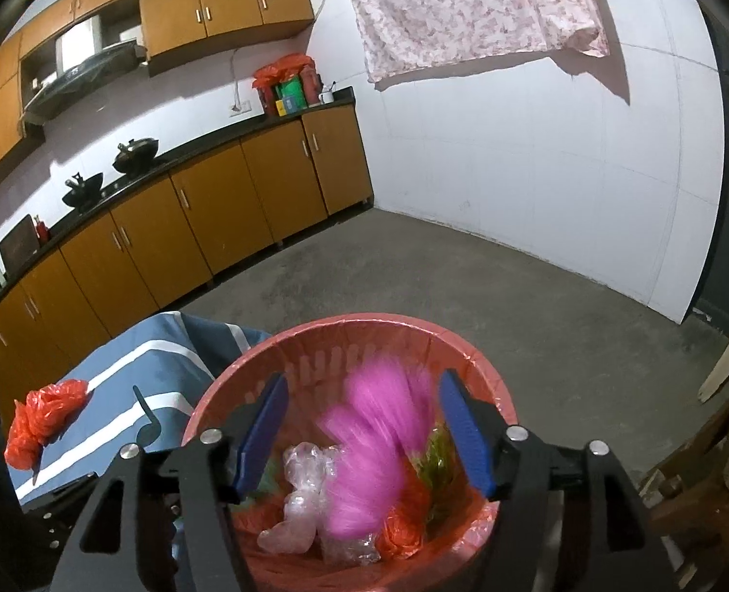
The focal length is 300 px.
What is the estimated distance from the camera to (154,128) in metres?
1.354

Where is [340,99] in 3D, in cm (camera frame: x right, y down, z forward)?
(-15.3, -124.3, 159.4)

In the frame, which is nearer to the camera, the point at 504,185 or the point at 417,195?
the point at 504,185

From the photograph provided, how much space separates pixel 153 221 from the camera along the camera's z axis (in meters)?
1.205

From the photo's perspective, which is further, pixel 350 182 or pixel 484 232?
pixel 350 182

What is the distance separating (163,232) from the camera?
1259 millimetres

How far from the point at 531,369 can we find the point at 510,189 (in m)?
0.758

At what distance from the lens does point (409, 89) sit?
1188 mm

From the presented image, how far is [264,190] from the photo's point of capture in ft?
4.947

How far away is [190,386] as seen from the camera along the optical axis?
312 mm

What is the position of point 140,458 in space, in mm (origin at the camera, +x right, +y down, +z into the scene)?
(-70, 50, 62)

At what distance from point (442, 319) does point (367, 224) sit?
969 mm

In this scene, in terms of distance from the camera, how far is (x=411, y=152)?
1.436 metres

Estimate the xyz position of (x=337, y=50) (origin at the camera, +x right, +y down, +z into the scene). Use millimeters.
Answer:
(-164, -1516, 1369)

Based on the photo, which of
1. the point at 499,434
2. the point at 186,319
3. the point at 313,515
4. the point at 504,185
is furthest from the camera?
the point at 504,185

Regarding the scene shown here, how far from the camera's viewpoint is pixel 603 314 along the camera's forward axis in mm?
790

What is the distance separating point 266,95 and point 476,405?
216.9cm

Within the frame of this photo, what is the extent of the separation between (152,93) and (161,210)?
96.5cm

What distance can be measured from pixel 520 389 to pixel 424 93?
127.6cm

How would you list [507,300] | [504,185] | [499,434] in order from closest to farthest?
[499,434] → [507,300] → [504,185]

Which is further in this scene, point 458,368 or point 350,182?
point 350,182

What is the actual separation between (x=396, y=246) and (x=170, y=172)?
1225 mm

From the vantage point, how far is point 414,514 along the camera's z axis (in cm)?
20.7
